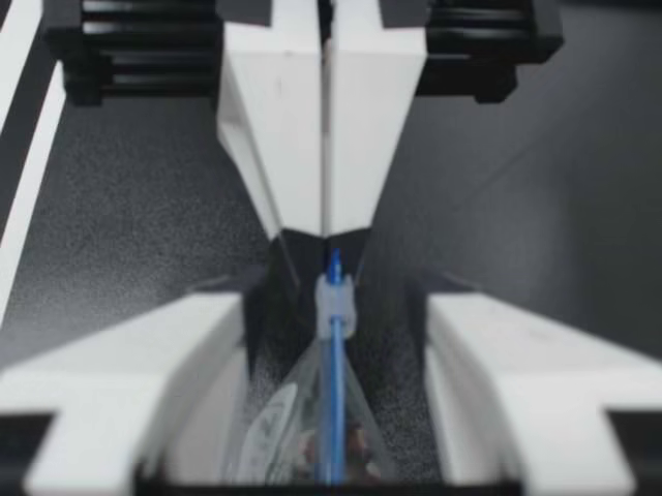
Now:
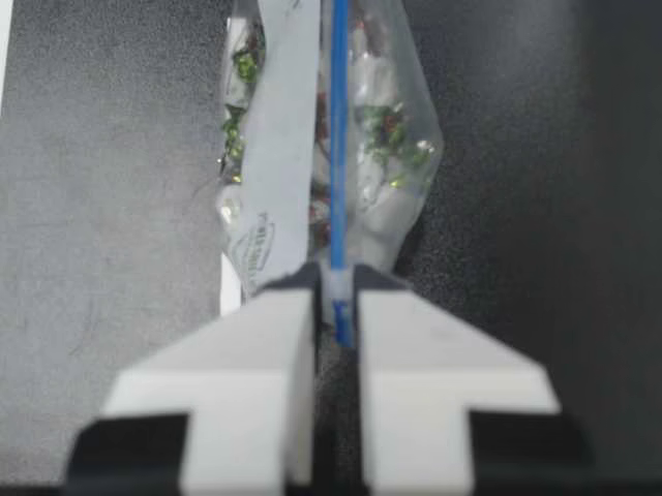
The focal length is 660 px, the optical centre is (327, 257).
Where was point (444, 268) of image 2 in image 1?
out of view
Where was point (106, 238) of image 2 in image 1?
out of view
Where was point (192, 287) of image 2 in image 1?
out of view
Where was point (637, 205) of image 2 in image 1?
out of view
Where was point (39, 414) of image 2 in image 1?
out of view
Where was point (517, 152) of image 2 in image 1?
out of view
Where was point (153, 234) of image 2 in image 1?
out of view
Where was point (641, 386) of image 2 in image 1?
out of view
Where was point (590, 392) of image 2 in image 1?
out of view
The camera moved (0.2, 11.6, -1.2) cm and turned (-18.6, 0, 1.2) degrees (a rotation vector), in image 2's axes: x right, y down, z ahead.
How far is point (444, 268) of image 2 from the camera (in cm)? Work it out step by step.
Match in image 1: out of view, so can't triangulate
Depth ≈ 29.4 cm
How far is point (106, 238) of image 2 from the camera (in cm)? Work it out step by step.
Match in image 1: out of view, so can't triangulate
Depth ≈ 28.1 cm
